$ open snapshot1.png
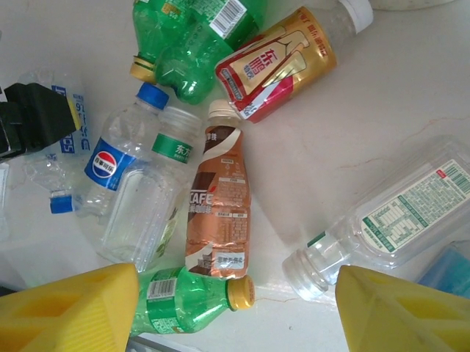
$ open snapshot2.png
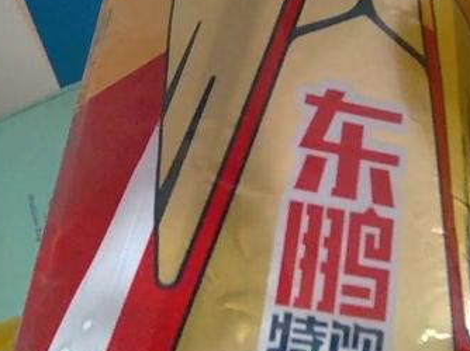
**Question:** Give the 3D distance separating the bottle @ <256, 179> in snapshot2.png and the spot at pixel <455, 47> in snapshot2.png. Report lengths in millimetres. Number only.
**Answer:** 32

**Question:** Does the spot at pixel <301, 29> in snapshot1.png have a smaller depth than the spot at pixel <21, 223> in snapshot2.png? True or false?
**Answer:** True.

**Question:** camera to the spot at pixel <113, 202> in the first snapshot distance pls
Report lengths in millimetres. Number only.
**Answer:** 278

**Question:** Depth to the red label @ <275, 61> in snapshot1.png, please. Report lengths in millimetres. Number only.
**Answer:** 229

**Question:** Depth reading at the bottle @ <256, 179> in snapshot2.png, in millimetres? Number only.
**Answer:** 57

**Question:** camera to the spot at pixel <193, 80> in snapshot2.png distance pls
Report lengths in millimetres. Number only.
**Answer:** 64

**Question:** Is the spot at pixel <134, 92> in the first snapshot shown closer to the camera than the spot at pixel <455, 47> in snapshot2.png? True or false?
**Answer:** False.

